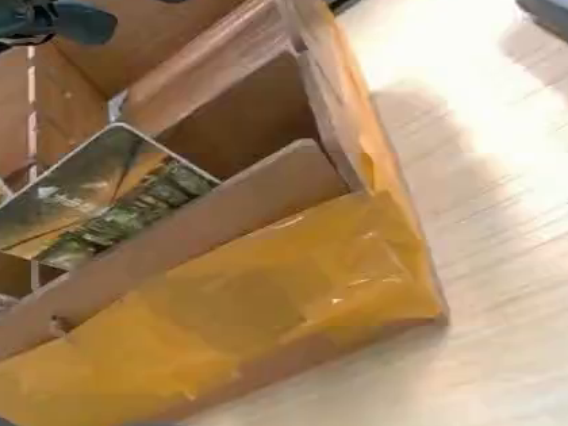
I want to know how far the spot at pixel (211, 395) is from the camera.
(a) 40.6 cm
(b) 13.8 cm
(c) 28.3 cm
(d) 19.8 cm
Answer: d
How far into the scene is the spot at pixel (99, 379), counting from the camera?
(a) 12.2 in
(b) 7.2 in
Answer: b
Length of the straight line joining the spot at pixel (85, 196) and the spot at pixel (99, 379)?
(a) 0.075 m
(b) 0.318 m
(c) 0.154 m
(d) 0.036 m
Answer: a
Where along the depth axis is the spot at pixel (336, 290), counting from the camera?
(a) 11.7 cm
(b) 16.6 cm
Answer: b
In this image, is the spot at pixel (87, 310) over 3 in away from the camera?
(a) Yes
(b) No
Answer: a
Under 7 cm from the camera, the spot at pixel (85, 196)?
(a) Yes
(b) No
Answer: b
